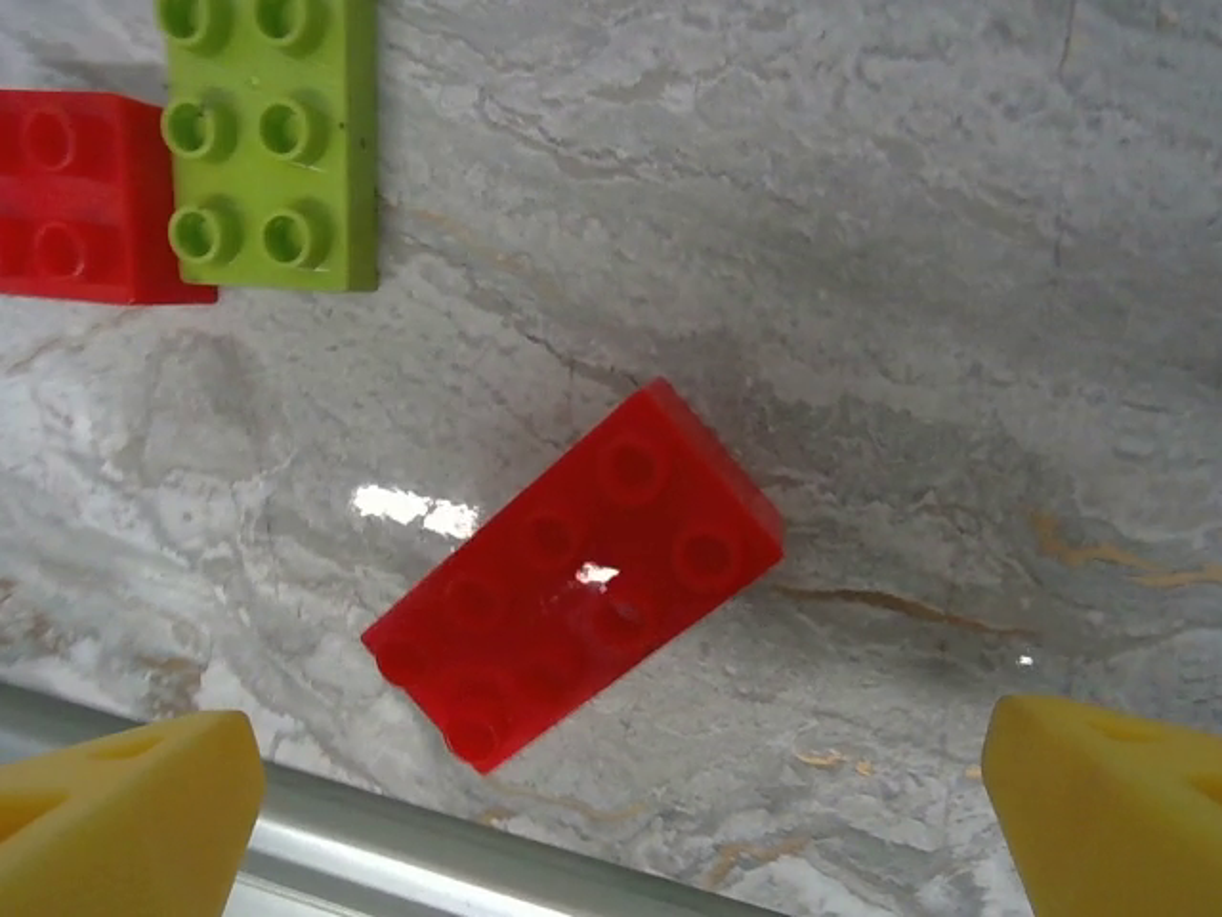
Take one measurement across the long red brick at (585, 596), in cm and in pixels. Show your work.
Real size ~ 3.1 cm
Edge pixels: (507, 507), (641, 660)
Size in pixels = sqrt((641 - 507)**2 + (660 - 507)**2) = 203 px
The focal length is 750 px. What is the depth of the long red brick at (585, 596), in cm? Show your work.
Depth = focal length * real size / size in pixels = 750 * 3.1 / 203 = 11.5 cm
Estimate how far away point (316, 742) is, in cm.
15.3
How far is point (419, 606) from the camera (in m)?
0.12
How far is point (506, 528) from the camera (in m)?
0.11
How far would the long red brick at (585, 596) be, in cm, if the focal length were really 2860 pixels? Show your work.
Depth = focal length * real size / size in pixels = 2860 * 3.1 / 203 = 43.7 cm
